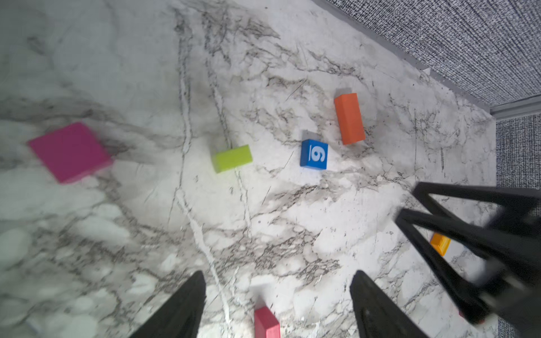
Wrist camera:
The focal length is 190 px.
If I put my fingers on the left side of the magenta block at [70, 151], from the camera's view, are they between the magenta block at [70, 151] and the lime block at [232, 157]? Return JSON.
=> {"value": "no"}
If a tool sits on the left side of the magenta block at [70, 151] in the camera's view and pushes it sideways, will the magenta block at [70, 151] move away from the gripper? Return JSON.
=> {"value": "no"}
If someone viewed this photo upside down, would the magenta block at [70, 151] look higher than the red brick at [265, 321] to them? Return JSON.
=> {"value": "no"}
